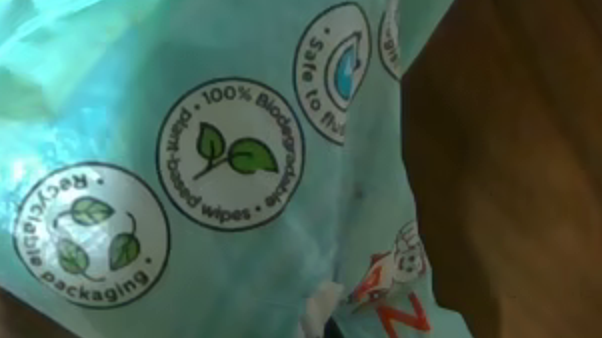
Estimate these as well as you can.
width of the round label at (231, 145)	1.6cm.
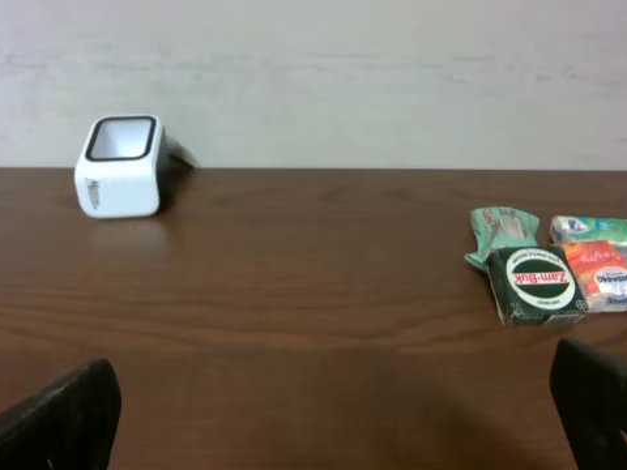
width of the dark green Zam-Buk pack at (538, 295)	6.3cm.
